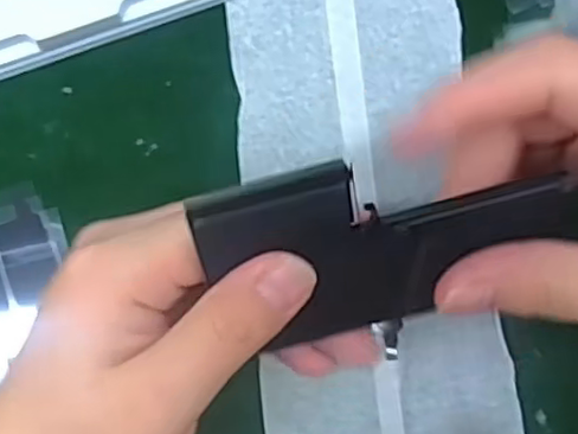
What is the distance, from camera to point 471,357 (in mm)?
288

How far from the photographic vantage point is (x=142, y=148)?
0.930 feet

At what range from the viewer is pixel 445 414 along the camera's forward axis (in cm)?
28.4

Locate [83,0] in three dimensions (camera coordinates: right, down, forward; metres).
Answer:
(-0.078, -0.082, 0.271)

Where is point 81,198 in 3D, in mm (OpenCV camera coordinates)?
(-81, -7, 277)

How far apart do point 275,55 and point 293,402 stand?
13.4cm

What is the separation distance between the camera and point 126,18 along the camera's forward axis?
0.275 meters

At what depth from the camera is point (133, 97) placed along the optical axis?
0.938 feet

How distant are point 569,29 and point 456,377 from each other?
5.58 inches

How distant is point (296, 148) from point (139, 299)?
0.124 meters

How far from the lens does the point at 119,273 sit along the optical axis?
0.184 metres

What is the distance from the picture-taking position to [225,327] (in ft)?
0.588

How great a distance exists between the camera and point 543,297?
0.641 ft

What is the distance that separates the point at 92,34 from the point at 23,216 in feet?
0.245

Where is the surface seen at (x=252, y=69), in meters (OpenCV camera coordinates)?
(-0.015, -0.058, 0.292)

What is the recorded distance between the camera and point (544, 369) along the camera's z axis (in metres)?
0.291
